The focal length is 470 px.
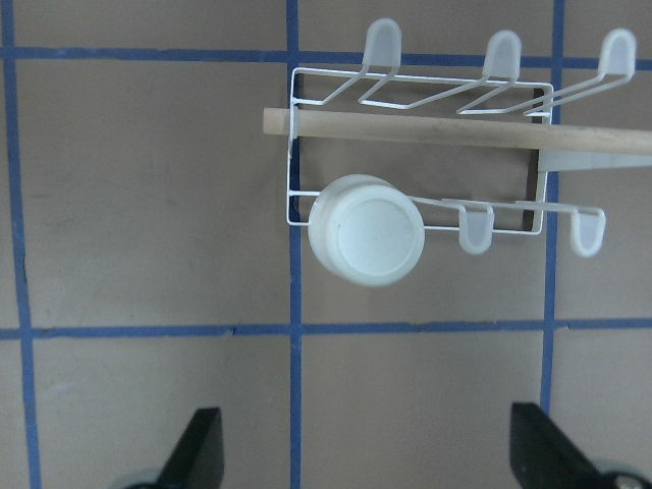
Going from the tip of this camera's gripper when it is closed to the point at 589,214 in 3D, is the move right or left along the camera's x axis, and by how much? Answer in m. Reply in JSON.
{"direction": "right", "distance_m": 0.142}

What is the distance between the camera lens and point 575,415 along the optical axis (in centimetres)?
45.7

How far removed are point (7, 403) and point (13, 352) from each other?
0.05m

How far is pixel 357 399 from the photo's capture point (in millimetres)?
442

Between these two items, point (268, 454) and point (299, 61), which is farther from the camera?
point (268, 454)

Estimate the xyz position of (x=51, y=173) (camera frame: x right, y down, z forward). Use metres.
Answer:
(-0.237, -0.061, 0.404)

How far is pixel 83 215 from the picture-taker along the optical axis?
41.0 cm

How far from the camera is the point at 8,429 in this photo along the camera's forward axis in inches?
16.72

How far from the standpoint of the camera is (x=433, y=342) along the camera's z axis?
441 millimetres

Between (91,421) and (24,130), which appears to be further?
(91,421)

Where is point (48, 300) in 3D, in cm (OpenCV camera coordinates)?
(-24.6, 4.9, 41.5)

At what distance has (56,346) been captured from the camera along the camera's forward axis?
0.42 m

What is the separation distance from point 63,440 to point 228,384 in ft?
0.52

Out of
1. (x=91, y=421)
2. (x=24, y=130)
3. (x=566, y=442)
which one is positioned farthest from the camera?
(x=91, y=421)

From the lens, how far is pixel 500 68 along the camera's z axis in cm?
26.4

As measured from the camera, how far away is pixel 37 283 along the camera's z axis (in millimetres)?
413

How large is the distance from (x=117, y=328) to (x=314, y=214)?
0.23 meters

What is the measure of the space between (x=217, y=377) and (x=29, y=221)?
0.697ft

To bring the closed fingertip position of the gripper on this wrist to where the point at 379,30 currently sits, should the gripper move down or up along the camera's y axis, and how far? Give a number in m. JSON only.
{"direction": "up", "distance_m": 0.174}

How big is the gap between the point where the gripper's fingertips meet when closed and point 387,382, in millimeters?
294

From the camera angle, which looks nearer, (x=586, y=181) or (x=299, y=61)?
(x=299, y=61)

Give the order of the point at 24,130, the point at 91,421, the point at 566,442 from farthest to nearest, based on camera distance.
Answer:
the point at 91,421
the point at 24,130
the point at 566,442

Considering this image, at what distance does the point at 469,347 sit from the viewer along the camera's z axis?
44.4cm

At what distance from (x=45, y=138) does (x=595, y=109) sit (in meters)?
0.48

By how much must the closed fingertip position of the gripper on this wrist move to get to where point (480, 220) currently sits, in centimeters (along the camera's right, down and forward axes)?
(7.6, -7.2, 11.3)

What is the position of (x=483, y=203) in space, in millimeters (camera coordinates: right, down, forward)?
(141, -37, 429)

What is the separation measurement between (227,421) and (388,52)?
1.132 ft
